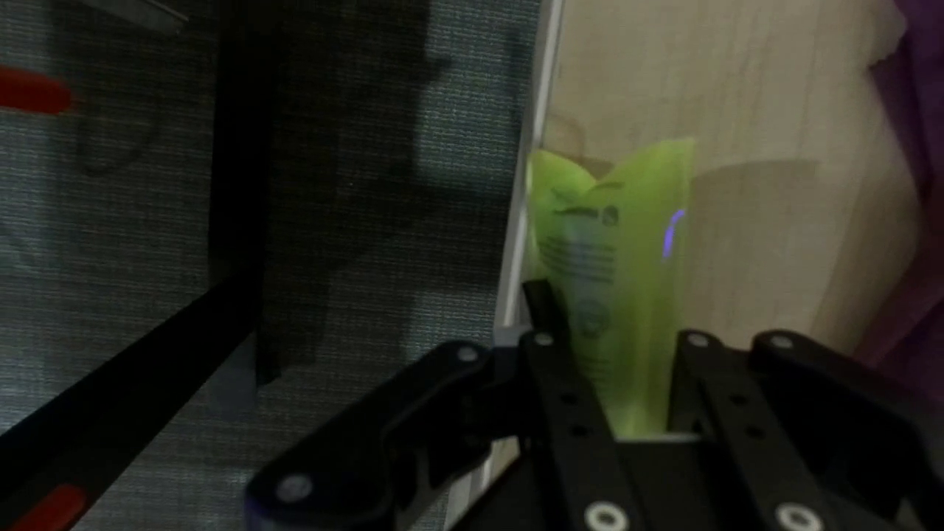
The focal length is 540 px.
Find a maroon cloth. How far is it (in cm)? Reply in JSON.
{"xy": [919, 332], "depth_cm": 17.0}
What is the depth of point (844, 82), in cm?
16.9
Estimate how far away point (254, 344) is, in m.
0.912
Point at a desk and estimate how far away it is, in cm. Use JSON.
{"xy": [737, 88], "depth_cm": 16.7}
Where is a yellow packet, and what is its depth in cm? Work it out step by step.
Location: (623, 281)
Edges: (548, 281), (680, 290)
Span in pixels = sqrt((680 - 548)^2 + (290 - 281)^2) = 132 px
Actual span ≈ 3.3 cm
Depth = focal length * actual span / span in pixels = 540 * 3.3 / 132 = 13.5 cm
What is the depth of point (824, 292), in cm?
18.4
